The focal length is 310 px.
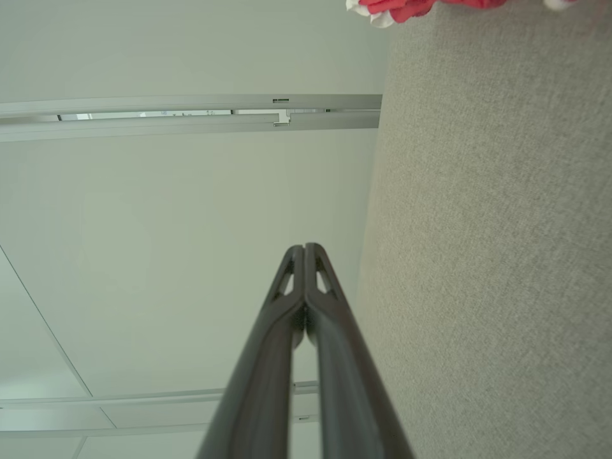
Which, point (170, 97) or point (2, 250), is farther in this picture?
point (2, 250)

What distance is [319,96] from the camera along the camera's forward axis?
0.686m

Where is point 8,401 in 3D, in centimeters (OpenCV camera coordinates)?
(-104.0, 60.5, 101.0)

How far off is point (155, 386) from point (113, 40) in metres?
1.010

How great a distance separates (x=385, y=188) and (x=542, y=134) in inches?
8.51

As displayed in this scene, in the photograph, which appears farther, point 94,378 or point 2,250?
point 94,378

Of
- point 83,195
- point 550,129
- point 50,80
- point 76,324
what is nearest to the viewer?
point 550,129

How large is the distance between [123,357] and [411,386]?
959 mm

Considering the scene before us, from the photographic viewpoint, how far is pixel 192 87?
0.648 m

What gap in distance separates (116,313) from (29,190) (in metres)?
0.391

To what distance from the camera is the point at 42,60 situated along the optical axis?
589 mm

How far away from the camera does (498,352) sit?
18.7cm

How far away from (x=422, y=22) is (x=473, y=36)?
87mm

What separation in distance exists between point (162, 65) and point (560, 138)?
69.7cm

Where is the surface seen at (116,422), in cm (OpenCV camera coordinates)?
(-69.5, 71.2, 110.8)

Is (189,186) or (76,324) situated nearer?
(189,186)

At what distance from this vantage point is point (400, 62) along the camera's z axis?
31.4cm

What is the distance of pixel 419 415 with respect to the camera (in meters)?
0.294

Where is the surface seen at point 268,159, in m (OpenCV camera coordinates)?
(-0.083, -0.157, 0.700)

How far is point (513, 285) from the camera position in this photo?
0.173m

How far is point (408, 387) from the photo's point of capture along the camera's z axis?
1.036 ft

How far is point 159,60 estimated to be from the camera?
2.026ft

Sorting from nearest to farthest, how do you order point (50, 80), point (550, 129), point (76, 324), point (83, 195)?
point (550, 129) < point (50, 80) < point (83, 195) < point (76, 324)
